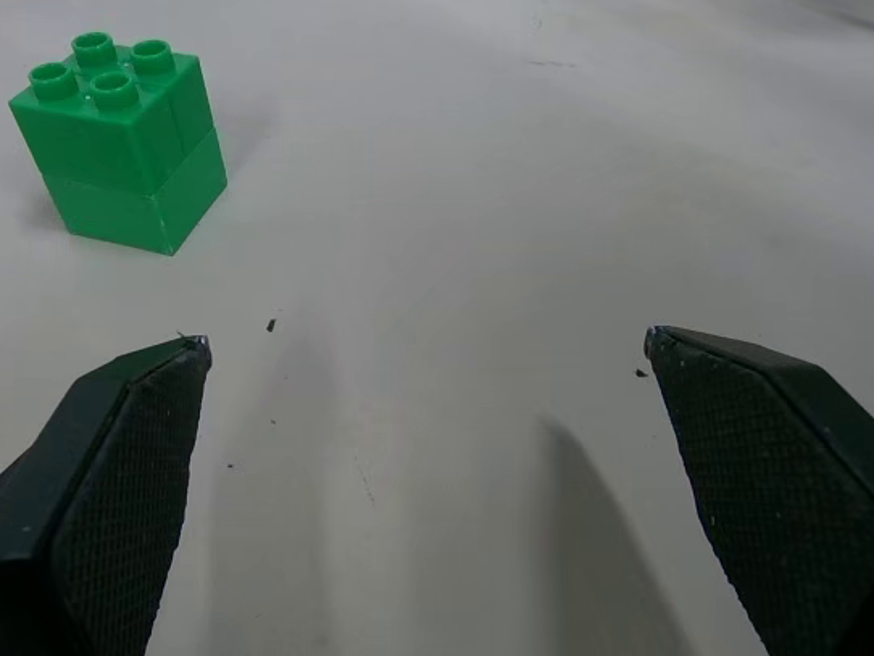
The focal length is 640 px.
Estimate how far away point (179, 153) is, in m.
0.157
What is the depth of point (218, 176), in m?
0.176
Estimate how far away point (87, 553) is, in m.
0.062
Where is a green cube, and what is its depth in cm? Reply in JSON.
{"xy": [113, 118], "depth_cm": 13.9}
